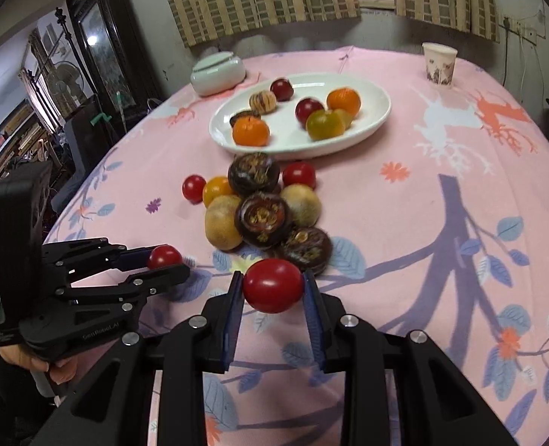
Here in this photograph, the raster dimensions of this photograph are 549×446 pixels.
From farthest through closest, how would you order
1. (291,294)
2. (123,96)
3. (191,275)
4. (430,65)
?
(123,96), (430,65), (191,275), (291,294)

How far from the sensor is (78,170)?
1.428m

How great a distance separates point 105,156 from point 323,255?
0.534m

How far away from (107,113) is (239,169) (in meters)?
1.874

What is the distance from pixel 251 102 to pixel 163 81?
1.443m

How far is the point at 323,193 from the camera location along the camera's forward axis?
22.0 cm

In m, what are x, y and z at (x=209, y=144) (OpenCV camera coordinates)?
(-0.099, -0.119, 0.330)

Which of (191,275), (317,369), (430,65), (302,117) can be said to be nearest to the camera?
(317,369)

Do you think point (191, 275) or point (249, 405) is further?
point (191, 275)

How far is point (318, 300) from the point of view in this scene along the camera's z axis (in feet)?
0.306

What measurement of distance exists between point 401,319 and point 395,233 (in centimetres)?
7.3

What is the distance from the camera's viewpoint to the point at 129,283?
0.137 m

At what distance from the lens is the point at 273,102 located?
31.9 cm

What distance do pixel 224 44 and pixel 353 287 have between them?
1337 mm

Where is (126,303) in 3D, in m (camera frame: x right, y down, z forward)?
(-0.091, 0.050, 0.116)

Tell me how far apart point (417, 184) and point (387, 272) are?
10.3 cm

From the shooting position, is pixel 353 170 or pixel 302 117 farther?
pixel 302 117

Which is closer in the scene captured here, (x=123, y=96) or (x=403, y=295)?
(x=403, y=295)

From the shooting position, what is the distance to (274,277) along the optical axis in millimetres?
108

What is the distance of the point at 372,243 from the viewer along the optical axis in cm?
17.7

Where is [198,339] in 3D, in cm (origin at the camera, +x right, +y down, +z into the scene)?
(-2.6, 4.0, 7.0)

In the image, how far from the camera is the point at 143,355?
58 mm

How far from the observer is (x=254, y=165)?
7.37 inches
